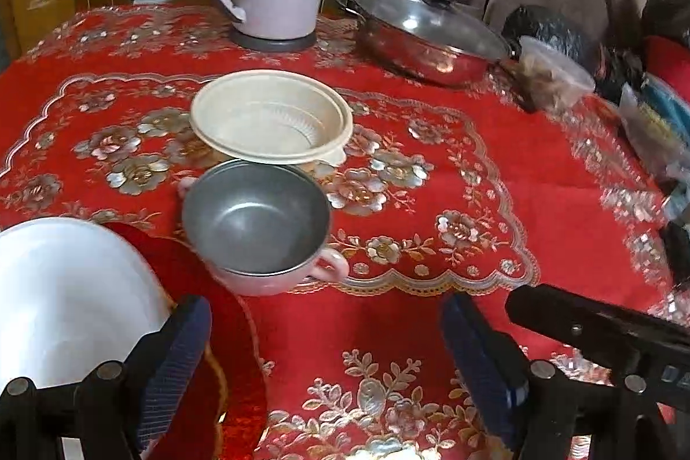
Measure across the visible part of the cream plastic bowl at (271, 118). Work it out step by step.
Real span ~ 14.5 cm
Opposite edges: (190, 110), (353, 123)
Span in pixels = sqrt((353 - 190)**2 + (123 - 110)**2) = 164 px
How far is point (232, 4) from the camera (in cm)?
44.9
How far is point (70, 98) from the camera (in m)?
0.35
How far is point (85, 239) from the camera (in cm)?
15.7
